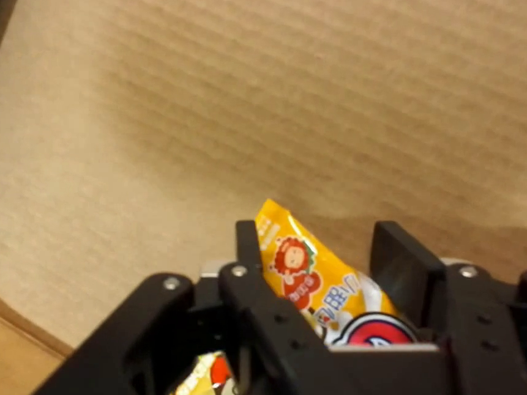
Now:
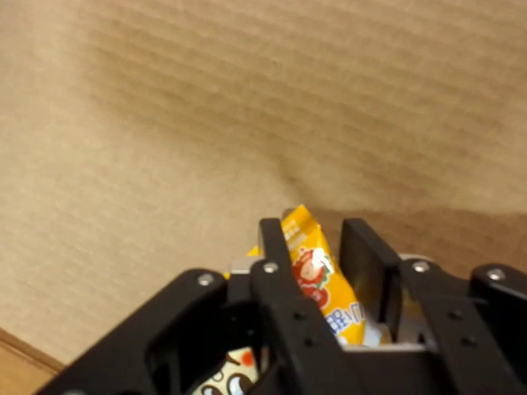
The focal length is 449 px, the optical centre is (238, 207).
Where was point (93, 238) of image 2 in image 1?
[118, 226]
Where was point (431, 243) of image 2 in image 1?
hidden
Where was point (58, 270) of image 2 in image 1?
[79, 257]
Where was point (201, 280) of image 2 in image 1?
on the gripper
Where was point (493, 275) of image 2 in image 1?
on the gripper
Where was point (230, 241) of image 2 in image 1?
hidden
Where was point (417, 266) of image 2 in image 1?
on the gripper
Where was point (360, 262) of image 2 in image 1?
on the gripper
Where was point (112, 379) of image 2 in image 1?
on the gripper
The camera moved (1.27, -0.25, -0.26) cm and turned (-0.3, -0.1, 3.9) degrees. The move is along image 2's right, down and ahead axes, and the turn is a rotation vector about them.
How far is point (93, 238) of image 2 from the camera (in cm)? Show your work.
In image 1: (118, 226)
Lens distortion: small
With the camera's turn undone = (118, 226) rotated by (0.3, 0.1, -3.9) degrees = (120, 232)
Disparity in x = 120 - 93 = 27 px
Pixels from centre = 120 - 238 = -118 px
Depth = (focal length * move right - pixels from centre * move ahead) / disparity = (449 * 1.27 - (-118) * (-0.26)) / 27 = (570.23 - 30.68) / 27 = 539.55 / 27 = 20.0 cm
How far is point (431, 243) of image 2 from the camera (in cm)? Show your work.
In image 1: hidden, so can't triangulate
Depth ~ 16.8 cm
